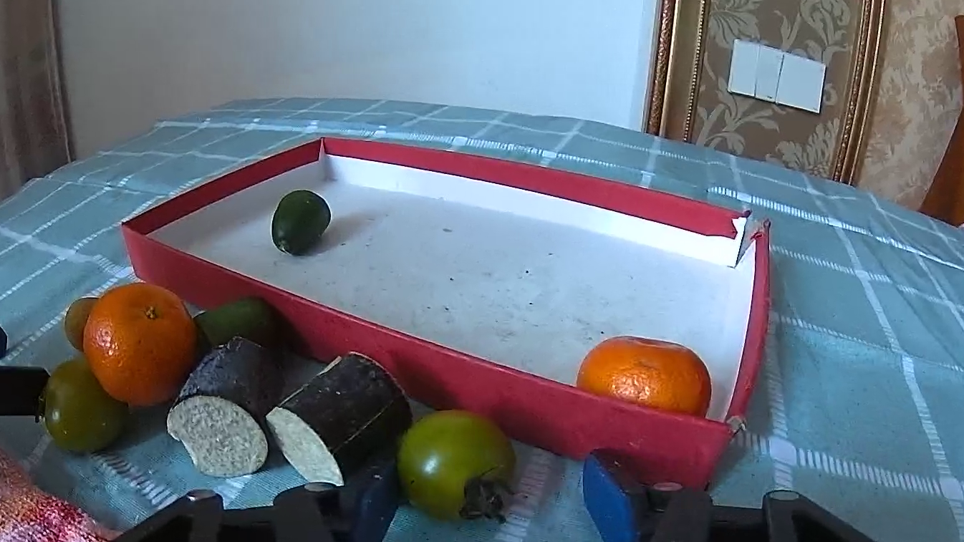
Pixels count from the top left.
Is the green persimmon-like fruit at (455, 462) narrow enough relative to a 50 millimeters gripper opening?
yes
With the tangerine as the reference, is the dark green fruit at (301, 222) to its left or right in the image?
left
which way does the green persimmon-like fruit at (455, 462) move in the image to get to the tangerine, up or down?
up
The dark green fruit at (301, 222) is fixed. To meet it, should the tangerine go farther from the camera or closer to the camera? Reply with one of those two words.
farther
